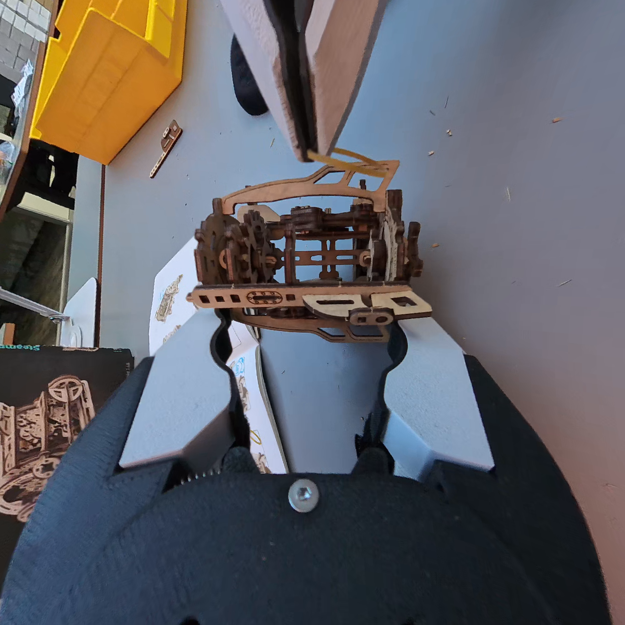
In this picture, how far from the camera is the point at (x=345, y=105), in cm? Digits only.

7.6

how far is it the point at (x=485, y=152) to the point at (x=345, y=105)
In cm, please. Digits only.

10.4

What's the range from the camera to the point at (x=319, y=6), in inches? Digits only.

2.4

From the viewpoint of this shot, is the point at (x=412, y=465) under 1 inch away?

Nope

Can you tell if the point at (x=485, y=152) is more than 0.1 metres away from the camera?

Yep

